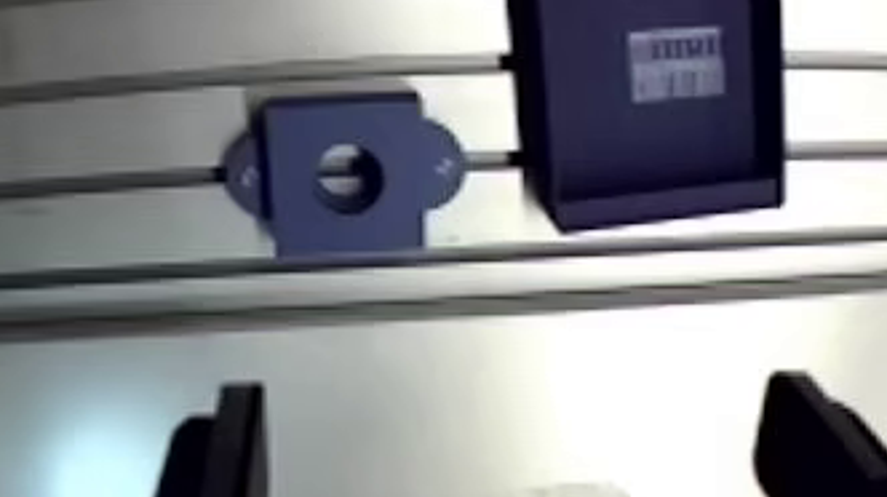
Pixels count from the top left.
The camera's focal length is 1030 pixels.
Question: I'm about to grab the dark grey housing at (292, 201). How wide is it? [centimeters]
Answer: Around 8.0 cm

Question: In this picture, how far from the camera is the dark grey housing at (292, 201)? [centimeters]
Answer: Around 49.5 cm

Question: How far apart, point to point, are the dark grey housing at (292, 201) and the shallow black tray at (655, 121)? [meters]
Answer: Around 0.189 m

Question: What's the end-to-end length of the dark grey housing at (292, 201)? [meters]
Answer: Around 0.122 m

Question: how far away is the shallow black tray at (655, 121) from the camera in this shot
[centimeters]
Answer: Around 50.1 cm

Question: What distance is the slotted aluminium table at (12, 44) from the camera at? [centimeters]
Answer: Around 48.8 cm

